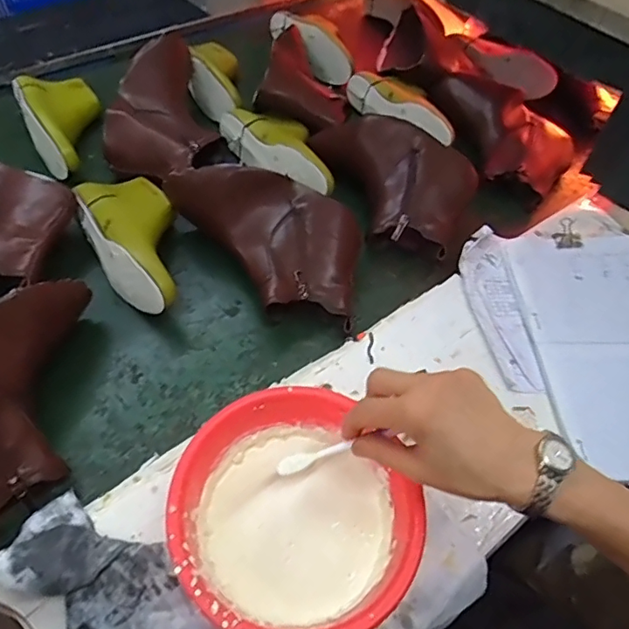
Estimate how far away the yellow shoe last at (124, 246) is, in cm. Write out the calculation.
Edge pixels: (121, 182), (152, 315)
Actual size ≈ 16.6 cm
Size in pixels = sqrt((152 - 121)^2 + (315 - 182)^2) = 137 px
Focal length ≈ 520 px
Distance = focal length * actual size / size in pixels = 520 * 16.6 / 137 = 63.0 cm
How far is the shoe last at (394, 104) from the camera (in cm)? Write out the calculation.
Edge pixels: (346, 88), (453, 129)
Actual size ≈ 18.9 cm
Size in pixels = sqrt((453 - 346)^2 + (129 - 88)^2) = 115 px
Distance = focal length * actual size / size in pixels = 520 * 18.9 / 115 = 85.5 cm
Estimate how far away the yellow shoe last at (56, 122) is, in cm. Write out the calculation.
Edge pixels: (62, 80), (62, 181)
Actual size ≈ 15.0 cm
Size in pixels = 181 - 80 = 101 px
Distance = focal length * actual size / size in pixels = 520 * 15.0 / 101 = 77.2 cm
